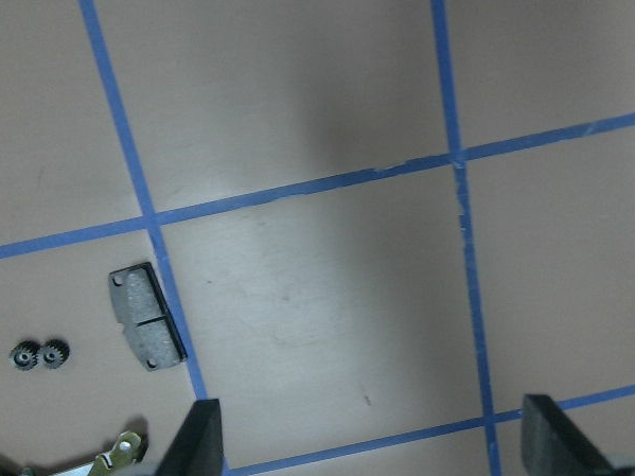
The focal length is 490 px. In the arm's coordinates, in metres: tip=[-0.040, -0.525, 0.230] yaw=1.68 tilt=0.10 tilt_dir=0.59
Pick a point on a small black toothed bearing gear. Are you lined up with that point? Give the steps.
Small black toothed bearing gear: pixel (55, 351)
Going straight down, the gripper lands at: (333, 243)
Offset right in the picture ≈ -0.225 m
Offset up in the picture ≈ -0.080 m
Picture right, in the arm's axes = (cos(yaw), sin(yaw)) = (cos(1.68), sin(1.68)) = (-0.109, 0.994)
Picture up, in the arm's axes = (-sin(yaw), cos(yaw)) = (-0.994, -0.109)
Move = offset right · picture right + offset up · picture up = -0.225 · (-0.109, 0.994) + (-0.080) · (-0.994, -0.109) = (0.104, -0.215) m
Target = tip + move = (-0.040, -0.525) + (0.104, -0.215) = (0.064, -0.740) m
Distance to move = √(0.104² + (-0.215)²) = 0.239 m
Lined up (within 0.02 m)? 0.239 ≥ 0.02, so no
